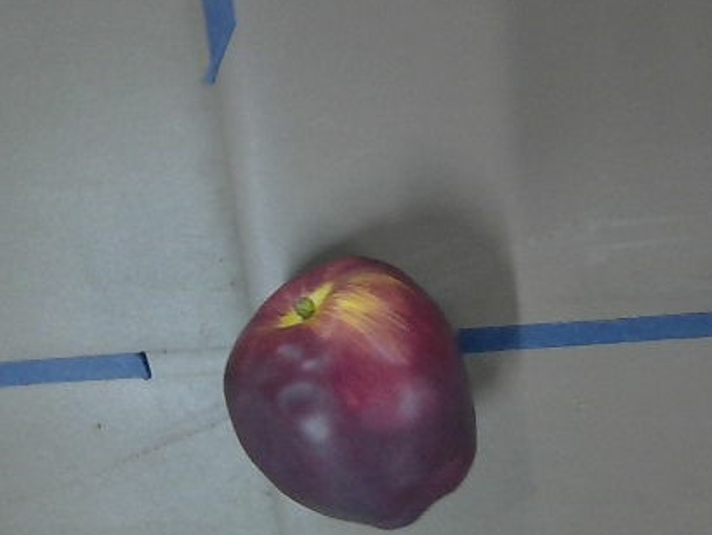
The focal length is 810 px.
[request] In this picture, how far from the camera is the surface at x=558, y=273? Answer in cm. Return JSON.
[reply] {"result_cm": 28.4}
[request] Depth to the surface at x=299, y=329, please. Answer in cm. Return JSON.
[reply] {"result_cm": 23.8}
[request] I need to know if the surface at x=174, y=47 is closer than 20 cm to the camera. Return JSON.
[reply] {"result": false}
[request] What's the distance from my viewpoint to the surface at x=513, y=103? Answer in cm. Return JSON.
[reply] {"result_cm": 26.7}
